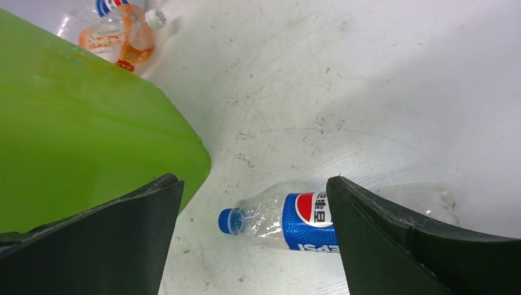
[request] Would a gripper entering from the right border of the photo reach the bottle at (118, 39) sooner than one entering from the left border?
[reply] no
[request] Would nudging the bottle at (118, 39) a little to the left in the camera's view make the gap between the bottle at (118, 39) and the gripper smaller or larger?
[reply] larger
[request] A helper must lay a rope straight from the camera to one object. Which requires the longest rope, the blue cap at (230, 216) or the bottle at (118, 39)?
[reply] the bottle
